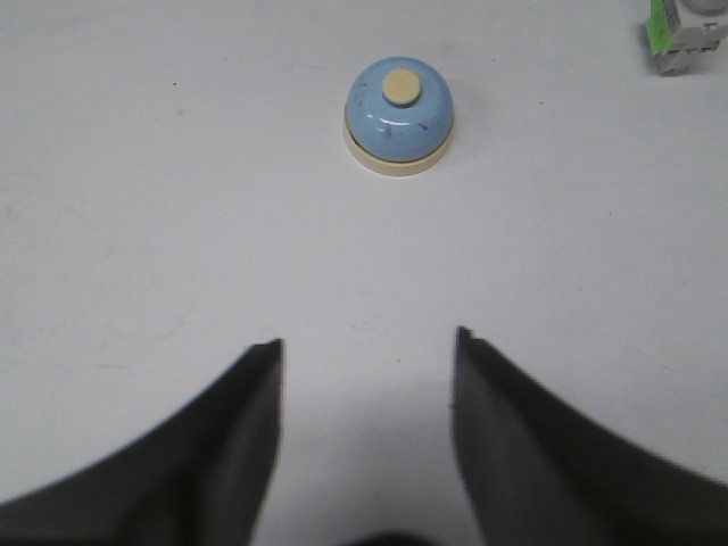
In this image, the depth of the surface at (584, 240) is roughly 30.5 cm.
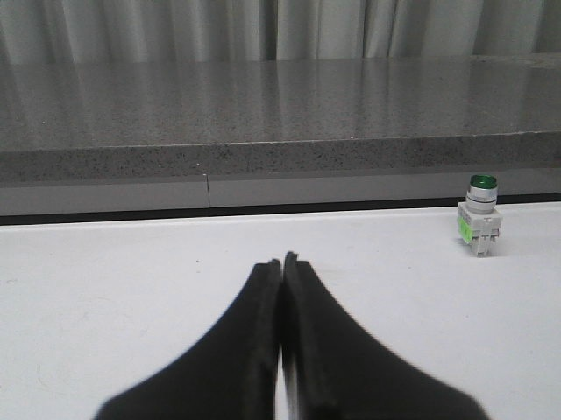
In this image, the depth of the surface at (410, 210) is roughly 53.9 cm.
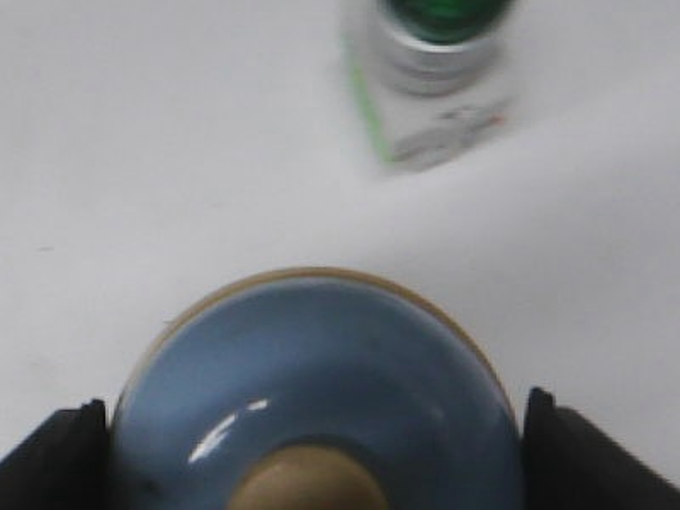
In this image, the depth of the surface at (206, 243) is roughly 22.4 cm.
